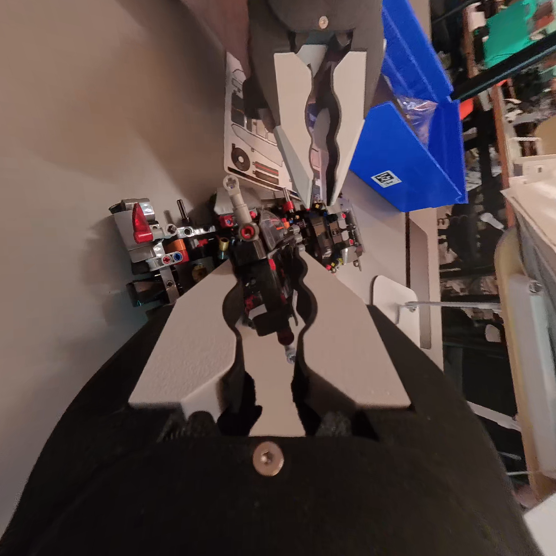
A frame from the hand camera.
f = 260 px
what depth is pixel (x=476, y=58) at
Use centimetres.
Estimated at 187.0 cm.
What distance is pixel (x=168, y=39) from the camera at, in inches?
Its depth is about 8.9 in.
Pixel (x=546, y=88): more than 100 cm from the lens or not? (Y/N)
Y
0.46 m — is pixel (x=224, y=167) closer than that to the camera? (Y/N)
Y
